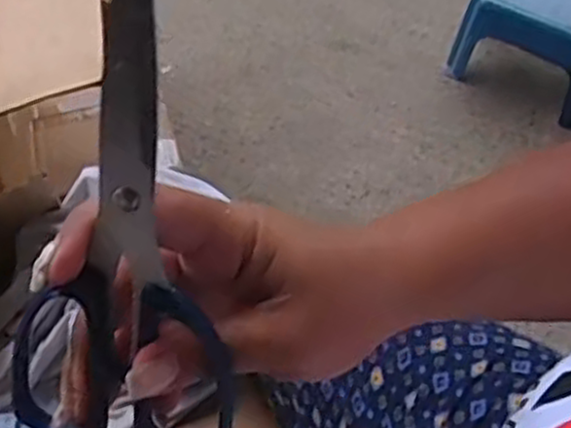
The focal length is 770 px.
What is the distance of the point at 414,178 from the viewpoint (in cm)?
134.9

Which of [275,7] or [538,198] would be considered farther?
[275,7]

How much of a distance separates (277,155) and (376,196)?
19.5 centimetres

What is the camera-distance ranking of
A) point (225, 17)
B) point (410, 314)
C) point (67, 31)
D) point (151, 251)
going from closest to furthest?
1. point (151, 251)
2. point (410, 314)
3. point (67, 31)
4. point (225, 17)

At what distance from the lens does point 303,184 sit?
4.400ft

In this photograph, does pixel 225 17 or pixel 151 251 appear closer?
pixel 151 251

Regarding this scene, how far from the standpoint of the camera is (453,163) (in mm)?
1372

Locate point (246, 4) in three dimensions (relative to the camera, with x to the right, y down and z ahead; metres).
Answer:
(-0.084, -0.451, 1.636)

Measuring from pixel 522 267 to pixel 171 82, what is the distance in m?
1.21

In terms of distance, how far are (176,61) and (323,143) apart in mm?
348

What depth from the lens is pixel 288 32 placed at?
5.236 ft

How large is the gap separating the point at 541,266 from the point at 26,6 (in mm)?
664

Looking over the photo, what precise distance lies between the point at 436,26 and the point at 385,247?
1413mm

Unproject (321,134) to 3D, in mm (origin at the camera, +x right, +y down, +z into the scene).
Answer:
(66, -146, 1412)

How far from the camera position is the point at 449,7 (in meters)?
1.64

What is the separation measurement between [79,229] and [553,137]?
52.45 inches

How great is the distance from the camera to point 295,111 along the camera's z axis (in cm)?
145.2

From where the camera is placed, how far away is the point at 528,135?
142.0 centimetres

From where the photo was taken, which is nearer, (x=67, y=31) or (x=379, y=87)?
(x=67, y=31)

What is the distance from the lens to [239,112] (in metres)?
1.44

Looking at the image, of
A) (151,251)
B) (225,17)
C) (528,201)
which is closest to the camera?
(151,251)

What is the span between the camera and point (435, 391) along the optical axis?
506 mm

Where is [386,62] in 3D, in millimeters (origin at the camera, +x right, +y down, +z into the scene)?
(205, -308, 1564)
